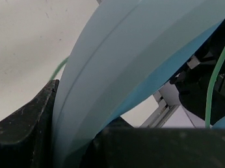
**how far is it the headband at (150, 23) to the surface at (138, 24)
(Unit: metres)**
about 0.003 metres

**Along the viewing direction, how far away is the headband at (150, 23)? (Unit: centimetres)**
about 6.1 centimetres

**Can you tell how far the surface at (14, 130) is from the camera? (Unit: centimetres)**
about 7.2 centimetres

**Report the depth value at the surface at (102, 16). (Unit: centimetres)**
about 7.6 centimetres

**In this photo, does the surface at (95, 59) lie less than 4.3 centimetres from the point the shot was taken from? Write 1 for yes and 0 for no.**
0

